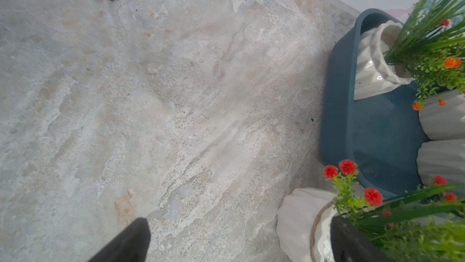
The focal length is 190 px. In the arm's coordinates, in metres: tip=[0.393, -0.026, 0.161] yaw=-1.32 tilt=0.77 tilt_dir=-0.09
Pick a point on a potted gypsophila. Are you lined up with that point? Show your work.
Potted gypsophila: pixel (458, 246)
Spot straight below the gripper: (202, 191)
Gap right in the picture: about 0.116 m
Gap up in the picture: about -0.014 m
Picture right, in the arm's axes = (cos(yaw), sin(yaw)) = (cos(-1.32), sin(-1.32)) = (0.248, -0.969)
Picture up, in the arm's axes = (-sin(yaw), cos(yaw)) = (0.969, 0.248)
Move = gap right * picture right + gap up * picture up = 0.116 * (0.248, -0.969) + (-0.014) * (0.969, 0.248) = (0.015, -0.116) m
Target = tip + move = (0.393, -0.026) + (0.015, -0.116) = (0.408, -0.142) m
Length of the move = sqrt(0.015^2 + (-0.116)^2) = 0.117 m
Lined up (within 0.02 m)? 0.117 >= 0.02, so no
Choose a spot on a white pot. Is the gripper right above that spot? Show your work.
White pot: pixel (378, 80)
Spot straight below the gripper: (202, 191)
Gap right in the picture: about 0.227 m
Gap up in the picture: about 0.135 m
Picture right, in the arm's axes = (cos(yaw), sin(yaw)) = (cos(-1.32), sin(-1.32)) = (0.248, -0.969)
Picture up, in the arm's axes = (-sin(yaw), cos(yaw)) = (0.969, 0.248)
Move = gap right * picture right + gap up * picture up = 0.227 * (0.248, -0.969) + 0.135 * (0.969, 0.248) = (0.187, -0.186) m
Target = tip + move = (0.393, -0.026) + (0.187, -0.186) = (0.580, -0.212) m
Length of the move = sqrt(0.187^2 + (-0.186)^2) = 0.264 m
Lined up (within 0.02 m)? 0.264 >= 0.02, so no
